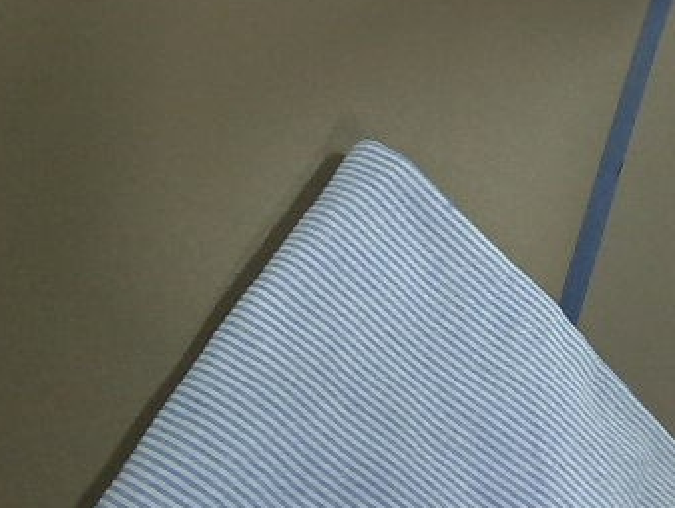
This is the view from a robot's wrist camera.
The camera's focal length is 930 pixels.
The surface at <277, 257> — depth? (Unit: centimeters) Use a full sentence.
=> Looking through the camera, the surface at <277, 257> is about 26.4 cm away.
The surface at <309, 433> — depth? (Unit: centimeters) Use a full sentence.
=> Looking through the camera, the surface at <309, 433> is about 25.8 cm away.
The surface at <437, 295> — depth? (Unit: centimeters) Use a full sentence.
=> Looking through the camera, the surface at <437, 295> is about 28.5 cm away.
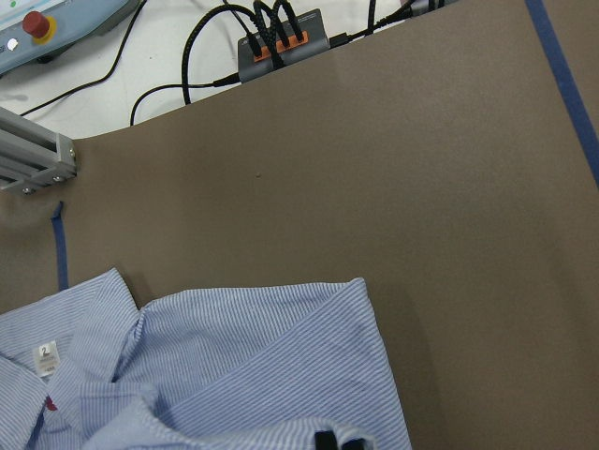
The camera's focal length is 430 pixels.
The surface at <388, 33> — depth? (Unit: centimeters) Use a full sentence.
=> Looking through the camera, the surface at <388, 33> is about 32.0 cm away.
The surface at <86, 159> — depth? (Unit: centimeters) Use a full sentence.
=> Looking through the camera, the surface at <86, 159> is about 37.4 cm away.
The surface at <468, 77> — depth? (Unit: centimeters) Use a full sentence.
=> Looking through the camera, the surface at <468, 77> is about 29.7 cm away.
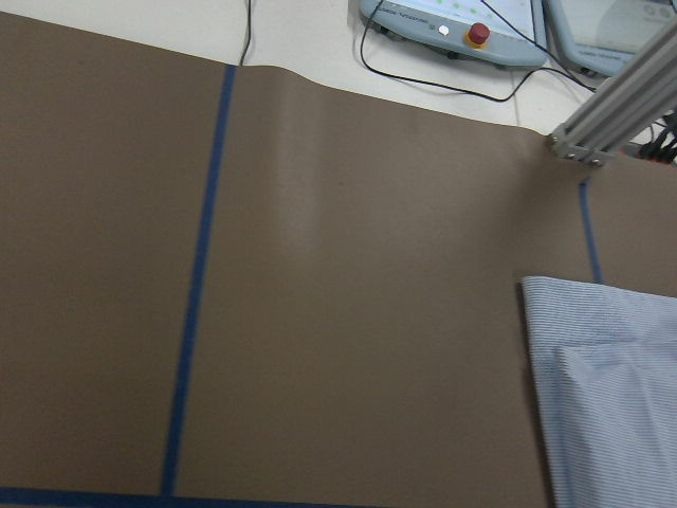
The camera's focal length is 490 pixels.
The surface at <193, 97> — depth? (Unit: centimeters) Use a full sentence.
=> Looking through the camera, the surface at <193, 97> is about 47.4 cm away.
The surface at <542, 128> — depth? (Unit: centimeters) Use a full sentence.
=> Looking through the camera, the surface at <542, 128> is about 73.1 cm away.
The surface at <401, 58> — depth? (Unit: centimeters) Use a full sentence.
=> Looking through the camera, the surface at <401, 58> is about 71.5 cm away.
